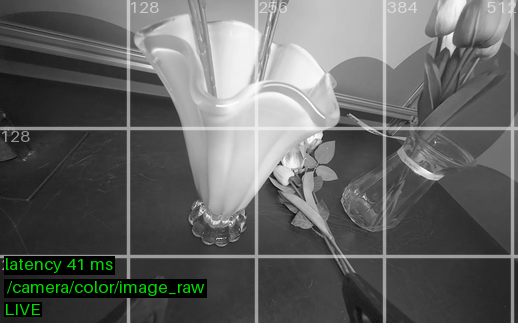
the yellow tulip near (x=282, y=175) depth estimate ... 345 mm
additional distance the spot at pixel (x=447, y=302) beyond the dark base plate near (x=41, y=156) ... 40 mm
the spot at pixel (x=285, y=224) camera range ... 310 mm
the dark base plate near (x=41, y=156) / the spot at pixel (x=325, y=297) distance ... 451 mm
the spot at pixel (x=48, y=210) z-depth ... 228 mm
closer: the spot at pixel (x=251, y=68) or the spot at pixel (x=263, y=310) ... the spot at pixel (x=251, y=68)
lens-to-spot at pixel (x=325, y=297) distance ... 256 mm
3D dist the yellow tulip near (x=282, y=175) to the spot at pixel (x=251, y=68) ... 204 mm
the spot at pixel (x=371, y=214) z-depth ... 331 mm
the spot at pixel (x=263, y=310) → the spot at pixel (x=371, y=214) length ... 245 mm
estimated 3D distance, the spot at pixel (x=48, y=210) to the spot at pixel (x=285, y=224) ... 327 mm
